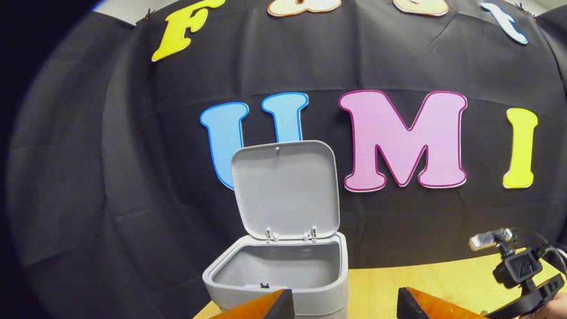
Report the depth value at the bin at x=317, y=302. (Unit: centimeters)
20.9 centimeters.
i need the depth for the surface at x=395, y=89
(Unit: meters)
0.518 meters.
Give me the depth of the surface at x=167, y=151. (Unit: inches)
29.9 inches.
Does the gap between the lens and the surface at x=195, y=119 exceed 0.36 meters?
Yes.
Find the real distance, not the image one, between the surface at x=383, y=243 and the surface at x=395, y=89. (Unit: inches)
20.5 inches.
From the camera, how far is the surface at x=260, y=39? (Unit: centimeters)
61.2 centimeters.
